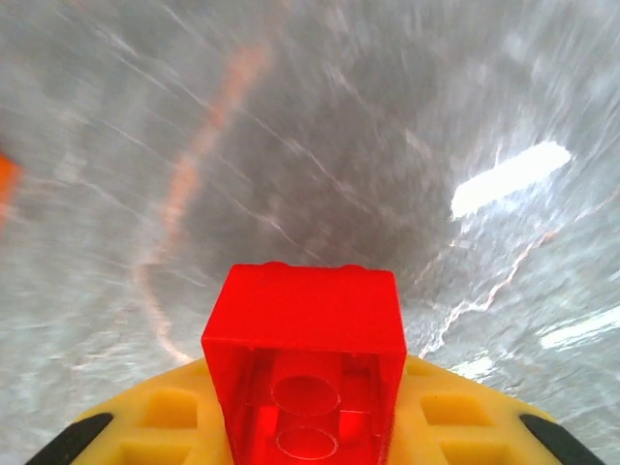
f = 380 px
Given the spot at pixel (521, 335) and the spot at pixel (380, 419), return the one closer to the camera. the spot at pixel (380, 419)
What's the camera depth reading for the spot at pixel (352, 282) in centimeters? 6.8cm
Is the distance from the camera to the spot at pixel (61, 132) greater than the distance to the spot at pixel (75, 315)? no
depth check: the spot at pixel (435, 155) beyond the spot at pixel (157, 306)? no
